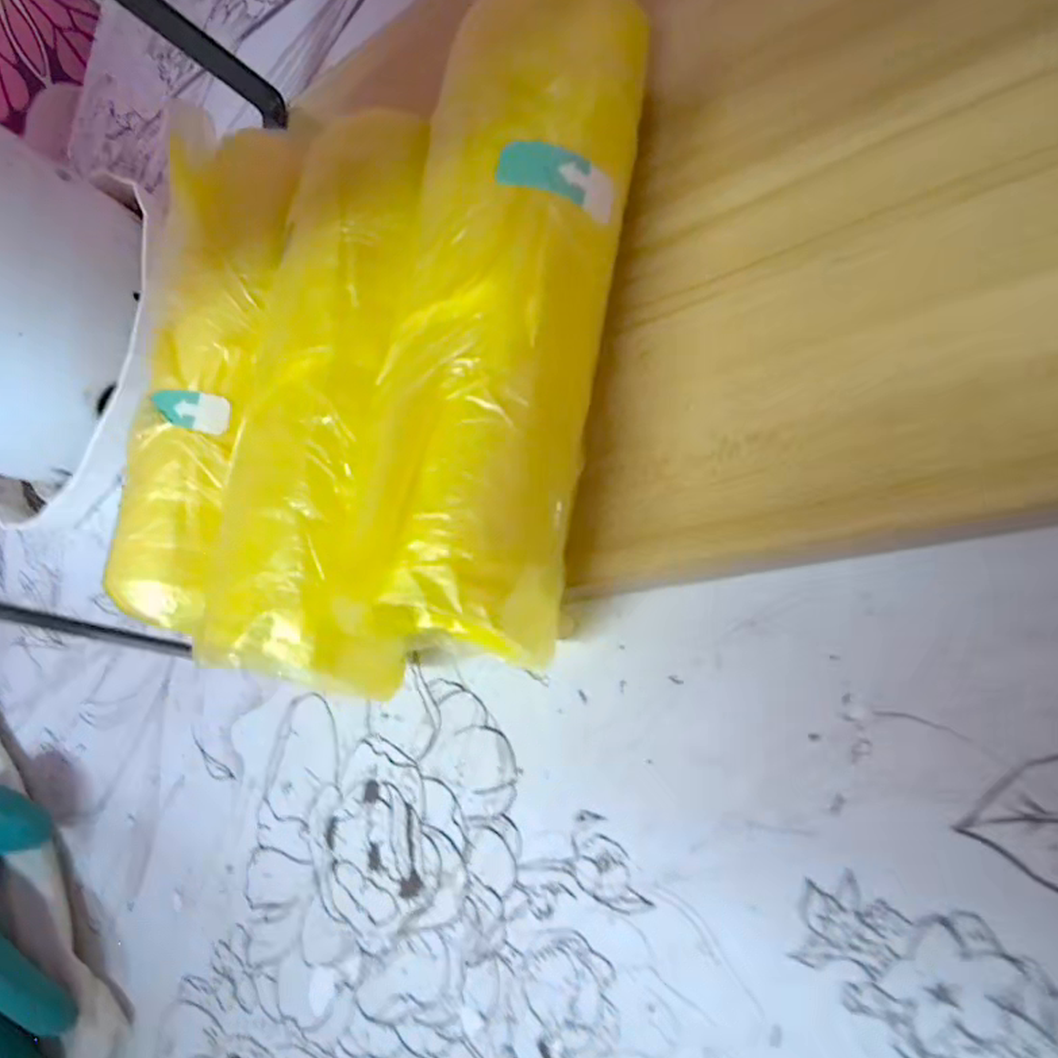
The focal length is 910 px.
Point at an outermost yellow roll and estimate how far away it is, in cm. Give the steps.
Pixel: (538, 110)
Endpoints: (414, 297), (602, 327)
Span in the image = √((602 - 414)² + (327 - 297)²) = 190 px
Actual span ≈ 4.1 cm
Depth = focal length · actual span / span in the image = 910 · 4.1 / 190 = 19.6 cm
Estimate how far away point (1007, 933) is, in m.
0.152
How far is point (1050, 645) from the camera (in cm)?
15.6
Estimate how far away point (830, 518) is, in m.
0.176
